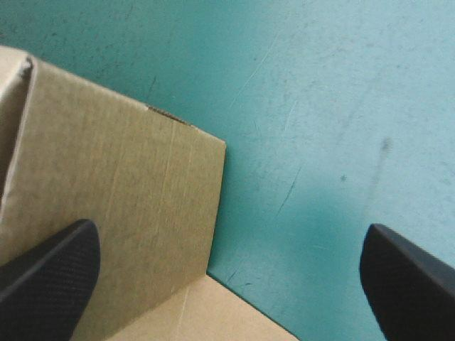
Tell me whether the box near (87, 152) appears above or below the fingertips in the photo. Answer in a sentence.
The box near (87, 152) appears above the fingertips in the photo.
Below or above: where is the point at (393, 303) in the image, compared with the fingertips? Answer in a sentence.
In the image, the point at (393, 303) is below the fingertips.
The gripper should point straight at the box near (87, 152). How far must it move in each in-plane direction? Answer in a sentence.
Before approaching the box, the arm must first move 0.048 metres left and 0.032 metres up.
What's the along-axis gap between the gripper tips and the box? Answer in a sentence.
In the gripper's forward direction, the gap from the tips to the box measures 0.008 metres.
